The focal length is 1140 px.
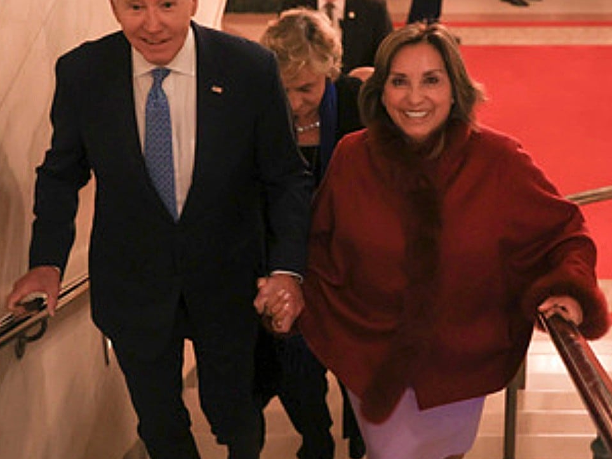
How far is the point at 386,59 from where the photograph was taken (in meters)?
2.85

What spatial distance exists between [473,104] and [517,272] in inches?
17.6

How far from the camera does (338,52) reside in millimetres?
3457

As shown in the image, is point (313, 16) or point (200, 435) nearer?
point (313, 16)

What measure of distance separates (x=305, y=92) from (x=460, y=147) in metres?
0.74

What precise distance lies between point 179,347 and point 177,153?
0.57m

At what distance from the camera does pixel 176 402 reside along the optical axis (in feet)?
10.6

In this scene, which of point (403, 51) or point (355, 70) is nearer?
point (403, 51)

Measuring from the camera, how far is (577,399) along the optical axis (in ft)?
16.4

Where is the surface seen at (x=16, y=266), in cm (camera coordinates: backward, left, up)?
(-328, 82, -11)

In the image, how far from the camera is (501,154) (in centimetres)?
285

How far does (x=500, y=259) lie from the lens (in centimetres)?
288

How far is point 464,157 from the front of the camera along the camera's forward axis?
2.85 meters

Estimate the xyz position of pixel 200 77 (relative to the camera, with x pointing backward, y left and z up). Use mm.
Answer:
(-2878, 266, 384)

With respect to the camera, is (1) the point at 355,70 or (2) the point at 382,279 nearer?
(2) the point at 382,279

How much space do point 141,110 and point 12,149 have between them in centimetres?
52

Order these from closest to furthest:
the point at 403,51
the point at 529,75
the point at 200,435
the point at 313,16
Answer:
the point at 403,51 → the point at 313,16 → the point at 200,435 → the point at 529,75

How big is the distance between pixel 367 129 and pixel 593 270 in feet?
2.23

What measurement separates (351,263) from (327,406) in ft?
3.81

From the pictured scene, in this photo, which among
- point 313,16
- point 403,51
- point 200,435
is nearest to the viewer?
point 403,51

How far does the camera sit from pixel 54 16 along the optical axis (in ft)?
11.4

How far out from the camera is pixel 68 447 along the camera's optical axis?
12.0 ft

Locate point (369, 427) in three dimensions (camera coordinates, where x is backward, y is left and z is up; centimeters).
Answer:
(-300, -17, -52)
